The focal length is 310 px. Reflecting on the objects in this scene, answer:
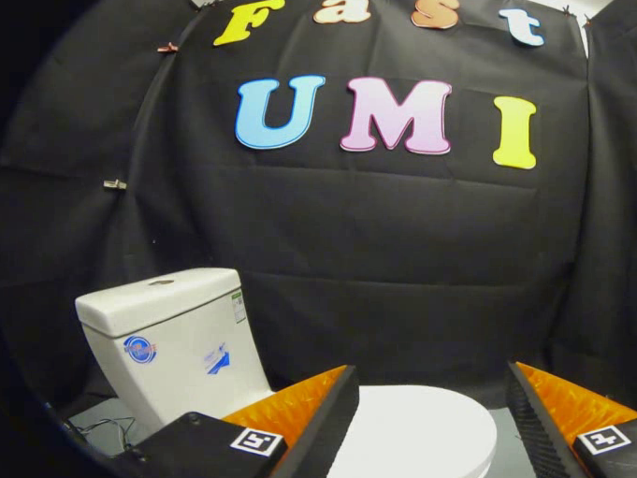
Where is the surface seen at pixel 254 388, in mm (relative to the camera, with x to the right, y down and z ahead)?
(-163, 343, 565)

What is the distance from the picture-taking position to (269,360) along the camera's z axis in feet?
3.338

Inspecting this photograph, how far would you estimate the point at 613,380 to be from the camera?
20.26 inches

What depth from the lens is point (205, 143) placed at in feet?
3.335

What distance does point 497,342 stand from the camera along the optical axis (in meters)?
0.872

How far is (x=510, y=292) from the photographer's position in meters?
0.843

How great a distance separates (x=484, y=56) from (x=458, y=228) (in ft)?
2.506

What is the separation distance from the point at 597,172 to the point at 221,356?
1250mm

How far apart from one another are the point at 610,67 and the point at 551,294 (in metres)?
1.076

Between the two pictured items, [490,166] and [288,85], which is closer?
[490,166]

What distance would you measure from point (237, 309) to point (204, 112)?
867 millimetres

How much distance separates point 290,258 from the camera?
96.2 centimetres

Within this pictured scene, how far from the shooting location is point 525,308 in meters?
0.843

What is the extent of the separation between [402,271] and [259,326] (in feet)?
1.742

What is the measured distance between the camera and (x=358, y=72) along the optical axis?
0.914 meters

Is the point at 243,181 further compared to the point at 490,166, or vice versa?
the point at 243,181

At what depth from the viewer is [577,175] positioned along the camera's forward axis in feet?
2.513

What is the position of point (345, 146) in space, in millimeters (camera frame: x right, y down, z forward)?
(68, -325, 911)

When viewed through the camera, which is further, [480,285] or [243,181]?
[243,181]

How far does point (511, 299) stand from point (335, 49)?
121.4cm

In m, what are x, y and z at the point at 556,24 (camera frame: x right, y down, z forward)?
(0.884, -1.144, 0.715)
